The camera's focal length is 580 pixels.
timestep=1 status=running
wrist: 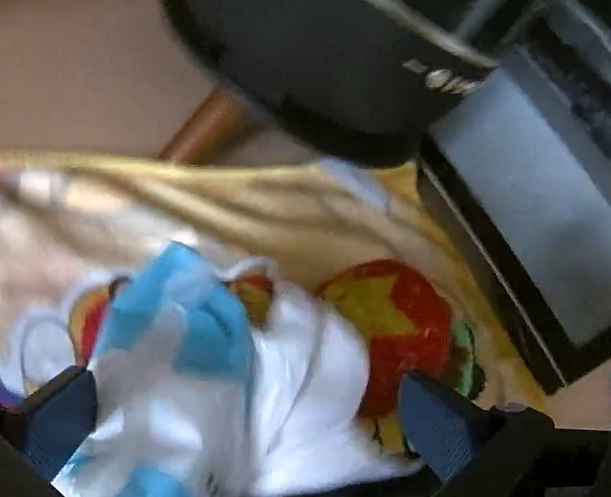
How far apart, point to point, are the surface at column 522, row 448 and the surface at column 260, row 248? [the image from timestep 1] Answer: 0.231 m
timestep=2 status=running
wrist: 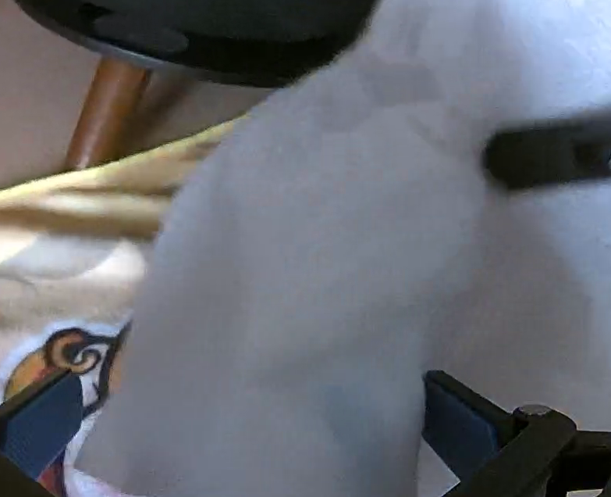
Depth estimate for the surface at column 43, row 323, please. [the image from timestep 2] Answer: 0.177 m
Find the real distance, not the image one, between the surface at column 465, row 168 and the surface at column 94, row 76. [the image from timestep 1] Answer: 0.282 m
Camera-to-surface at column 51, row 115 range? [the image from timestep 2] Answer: 0.256 m
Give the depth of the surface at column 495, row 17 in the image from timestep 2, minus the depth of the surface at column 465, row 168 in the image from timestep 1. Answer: -0.294 m
